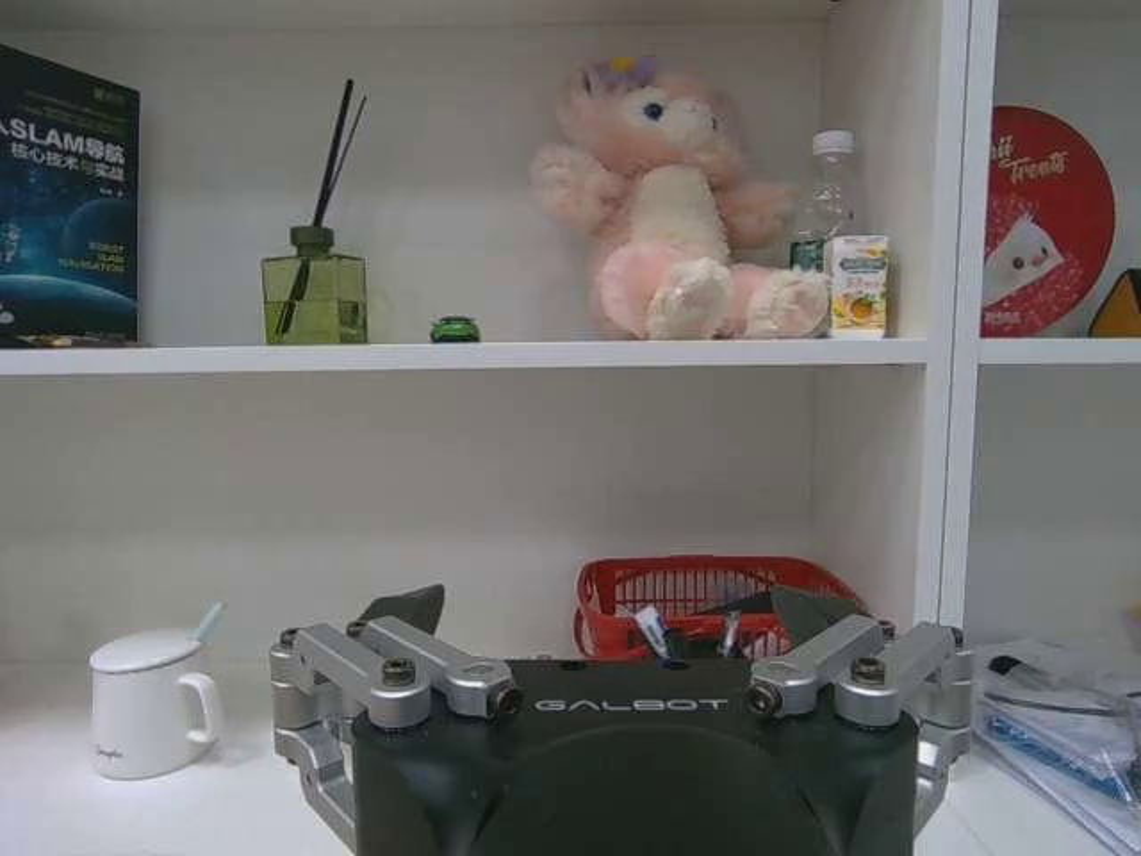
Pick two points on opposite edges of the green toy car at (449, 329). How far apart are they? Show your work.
Actual size ~ 3.8 cm
Opposite edges: (432, 329), (478, 329)
Apparent size = 478 - 432 = 46 px
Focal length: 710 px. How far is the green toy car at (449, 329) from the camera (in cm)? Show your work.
Depth = focal length * actual size / apparent size = 710 * 3.8 / 46 = 58.7 cm
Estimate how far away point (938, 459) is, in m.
0.519
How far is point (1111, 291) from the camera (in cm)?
68.4
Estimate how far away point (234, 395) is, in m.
0.753
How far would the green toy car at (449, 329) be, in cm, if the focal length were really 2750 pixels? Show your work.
Depth = focal length * actual size / apparent size = 2750 * 3.8 / 46 = 227.2 cm
